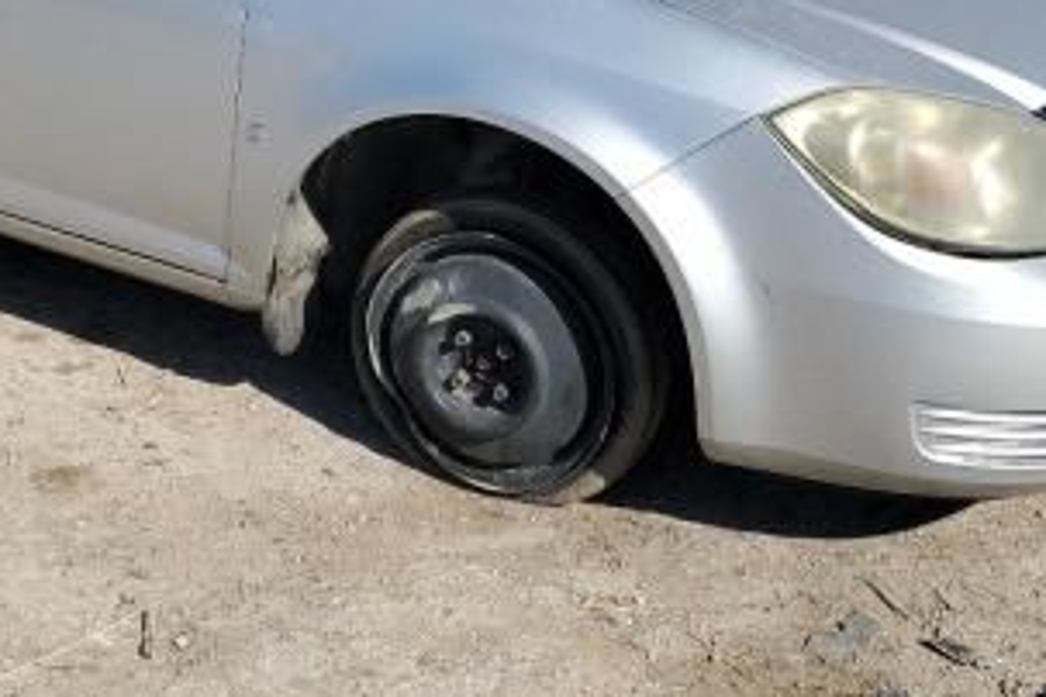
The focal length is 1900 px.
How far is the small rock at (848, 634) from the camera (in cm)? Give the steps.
Endpoints: (814, 656), (876, 621)
Actual span ≈ 12.3 cm
Span in the image = √((876 − 814)² + (656 − 621)²) = 71 px
Depth = focal length × actual span ÷ span in the image = 1900 × 12.3 ÷ 71 = 329.2 cm
